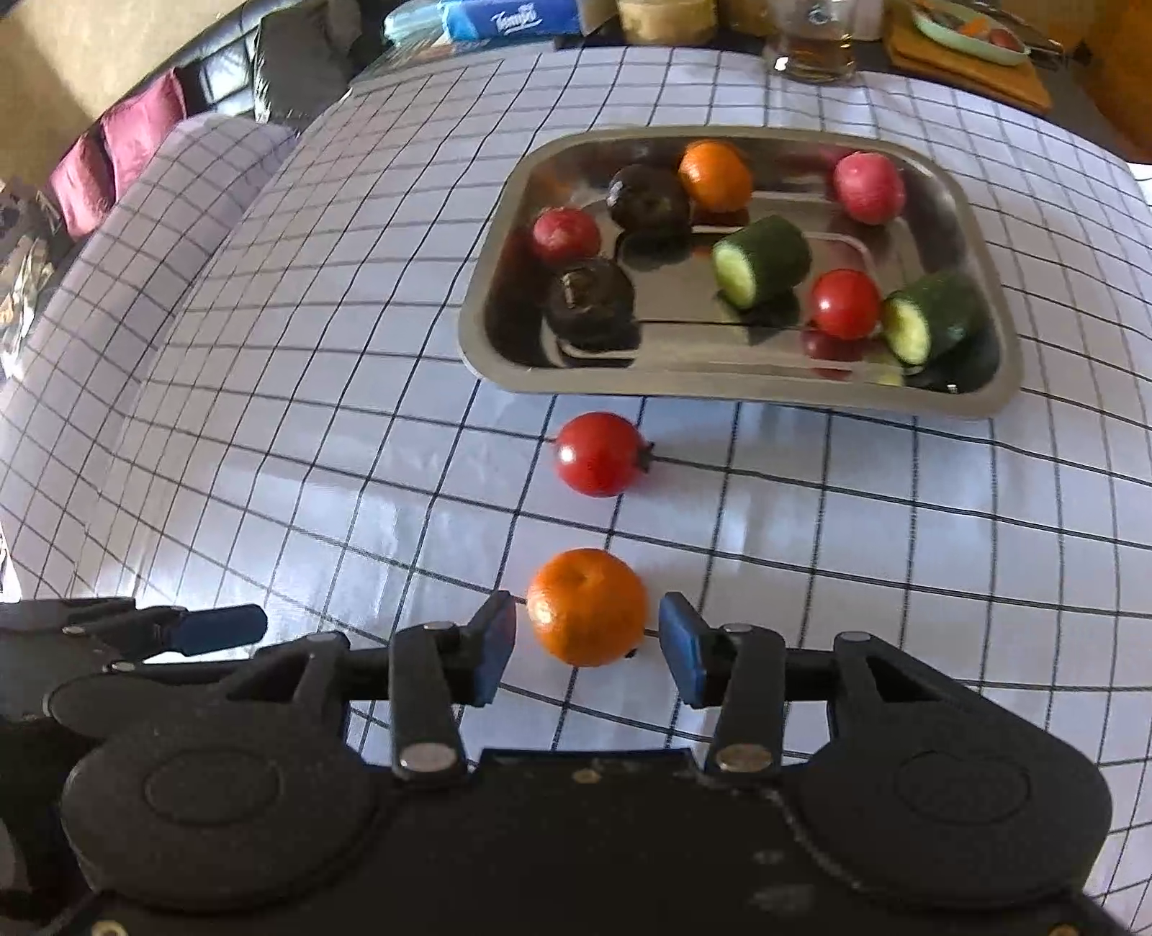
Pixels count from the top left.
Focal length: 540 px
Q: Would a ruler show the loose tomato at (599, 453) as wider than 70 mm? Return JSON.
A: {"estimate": false}
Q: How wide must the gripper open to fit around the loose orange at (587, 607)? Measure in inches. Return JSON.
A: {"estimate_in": 1.6}
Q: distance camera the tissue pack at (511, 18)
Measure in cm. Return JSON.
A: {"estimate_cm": 37.6}
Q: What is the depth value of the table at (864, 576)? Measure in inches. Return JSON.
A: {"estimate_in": 7.5}
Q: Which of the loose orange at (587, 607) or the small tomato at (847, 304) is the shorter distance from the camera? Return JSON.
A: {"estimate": "loose orange"}
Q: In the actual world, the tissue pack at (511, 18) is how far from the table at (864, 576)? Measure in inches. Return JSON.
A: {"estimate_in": 21.5}
